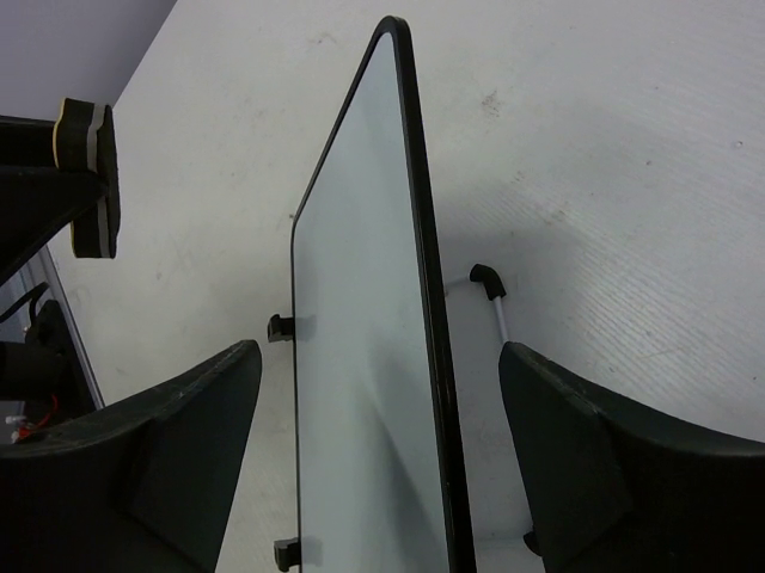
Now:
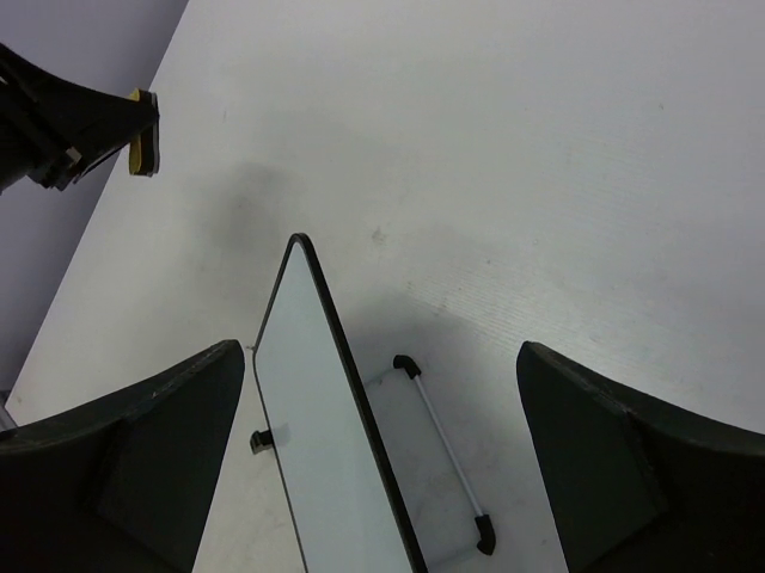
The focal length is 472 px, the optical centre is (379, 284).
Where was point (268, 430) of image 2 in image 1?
[291, 318]
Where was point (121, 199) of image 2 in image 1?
[189, 21]
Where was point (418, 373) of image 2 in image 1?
[502, 294]
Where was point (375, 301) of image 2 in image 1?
[466, 188]
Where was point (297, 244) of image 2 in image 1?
[387, 35]
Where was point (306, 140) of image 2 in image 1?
out of view
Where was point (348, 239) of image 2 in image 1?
[448, 101]
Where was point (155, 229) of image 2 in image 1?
[219, 60]
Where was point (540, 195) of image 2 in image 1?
out of view
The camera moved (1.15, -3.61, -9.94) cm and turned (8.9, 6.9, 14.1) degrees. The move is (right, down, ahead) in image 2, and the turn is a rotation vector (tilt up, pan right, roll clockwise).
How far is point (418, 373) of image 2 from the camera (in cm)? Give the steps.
Match in image 1: (502, 294)
Lens distortion: small
Without the rotation = (502, 294) rotated by (-8.9, -6.9, -14.1) degrees = (452, 343)
Parallax in x = 452 − 418 = 34 px
Pixels from centre = 452 − 379 = 73 px
Depth = (focal length × move right − pixels from centre × move ahead) ÷ parallax = (472 × 1.15 − 73 × (-9.94)) ÷ 34 = (542.8 − (-725.62)) ÷ 34 = 1268.42 ÷ 34 = 37.3 cm
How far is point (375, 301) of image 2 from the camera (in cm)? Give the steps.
Match in image 1: (466, 188)
Lens distortion: small
Without the rotation = (466, 188) rotated by (-8.9, -6.9, -14.1) degrees = (391, 252)
Parallax in y = 252 − 301 = -49 px
Pixels from centre = 252 − 284 = -32 px
Depth = (focal length × move down − pixels from centre × move ahead) ÷ parallax = (472 × (-3.61) − (-32) × (-9.94)) ÷ (-49) = (-1703.92 − 318.08) ÷ (-49) = -2022 ÷ (-49) = 41.3 cm
